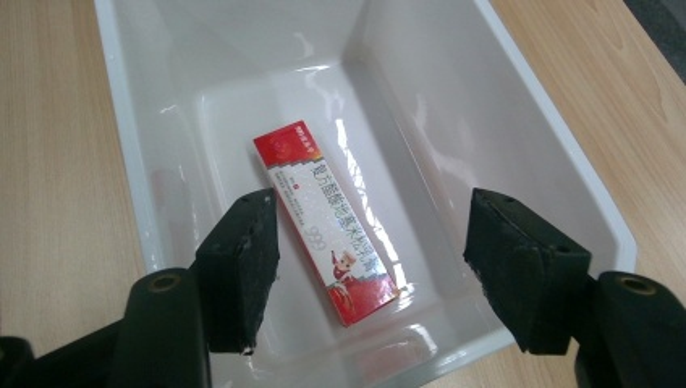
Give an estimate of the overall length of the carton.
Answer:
Around 5.6 inches, longest side.
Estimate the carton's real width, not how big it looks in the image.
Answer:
1.5 inches
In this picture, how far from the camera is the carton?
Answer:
Depth: 9.3 inches.
